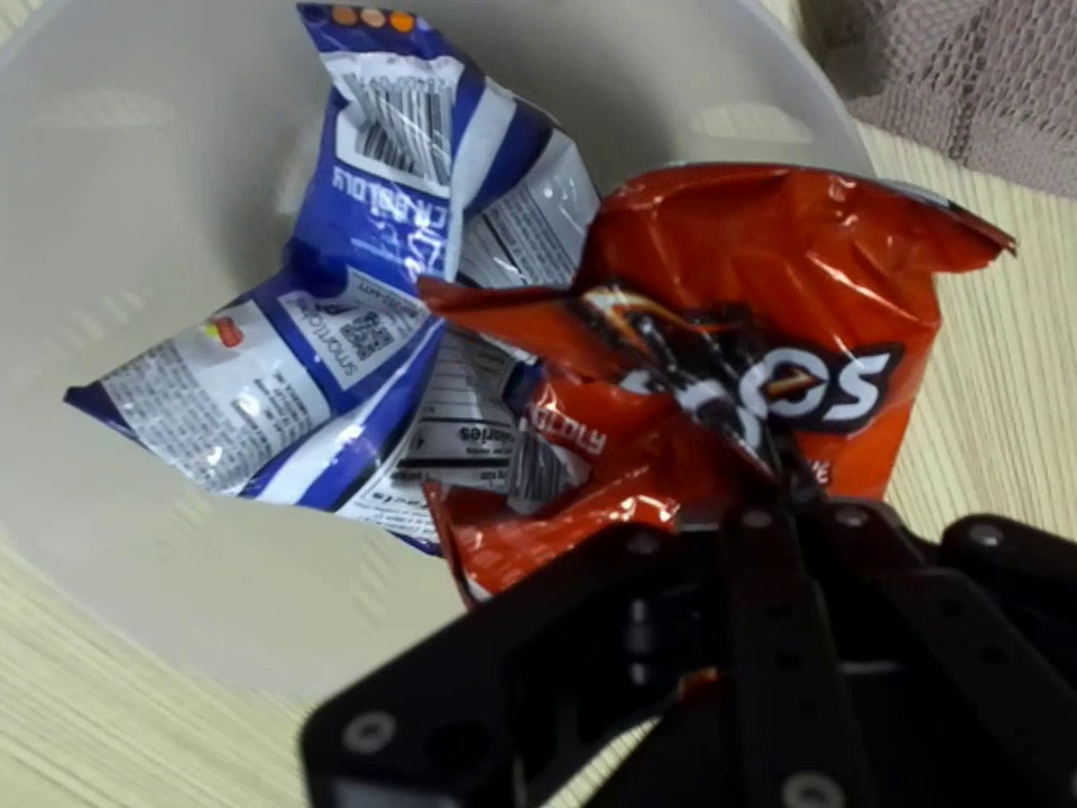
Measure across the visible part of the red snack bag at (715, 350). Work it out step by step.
Physical span ≈ 5.8 cm
Opposite edges: (672, 168), (746, 475)
Apparent span = √((746 − 672)² + (475 − 168)²) = 316 px
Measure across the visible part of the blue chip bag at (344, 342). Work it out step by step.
Physical span ≈ 11.4 cm
Opposite edges: (251, 498), (498, 87)
Apparent span = √((498 − 251)² + (498 − 87)²) = 480 px
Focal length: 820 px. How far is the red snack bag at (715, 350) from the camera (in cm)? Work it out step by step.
Depth = focal length × physical span ÷ apparent span = 820 × 5.8 ÷ 316 = 15.1 cm
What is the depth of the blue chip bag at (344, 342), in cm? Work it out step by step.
Depth = focal length × physical span ÷ apparent span = 820 × 11.4 ÷ 480 = 19.5 cm
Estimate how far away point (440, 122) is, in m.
0.18
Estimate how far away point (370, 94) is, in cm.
18.4
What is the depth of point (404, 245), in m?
0.20
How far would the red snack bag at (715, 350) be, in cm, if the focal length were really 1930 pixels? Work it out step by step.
Depth = focal length × physical span ÷ apparent span = 1930 × 5.8 ÷ 316 = 35.4 cm
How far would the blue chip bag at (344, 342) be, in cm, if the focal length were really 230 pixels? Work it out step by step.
Depth = focal length × physical span ÷ apparent span = 230 × 11.4 ÷ 480 = 5.5 cm
